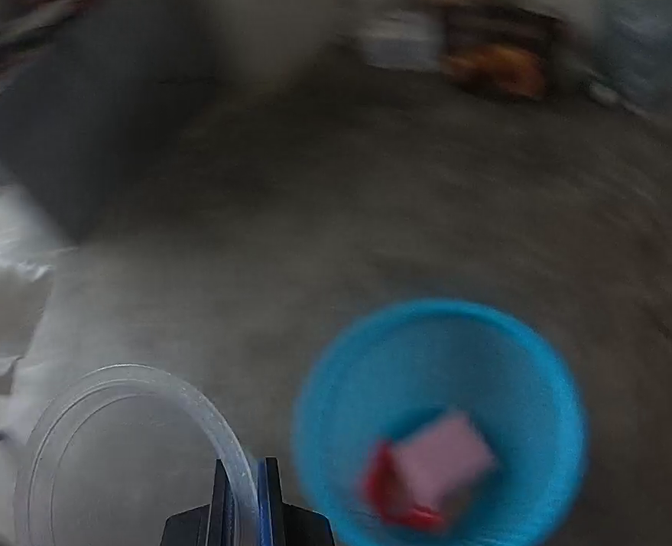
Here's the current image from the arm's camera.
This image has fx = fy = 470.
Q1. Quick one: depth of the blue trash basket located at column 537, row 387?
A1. 42.2 cm

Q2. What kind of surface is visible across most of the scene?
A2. A plain grey floor

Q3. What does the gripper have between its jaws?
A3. A clear round plastic lid

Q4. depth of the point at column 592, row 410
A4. 56.1 cm

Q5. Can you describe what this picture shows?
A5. A gripper holds a clear round plastic lid next to a blue bin with pink and red items inside, above a grey floor with blurry objects in the background.

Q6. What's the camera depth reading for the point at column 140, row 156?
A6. 101.1 cm

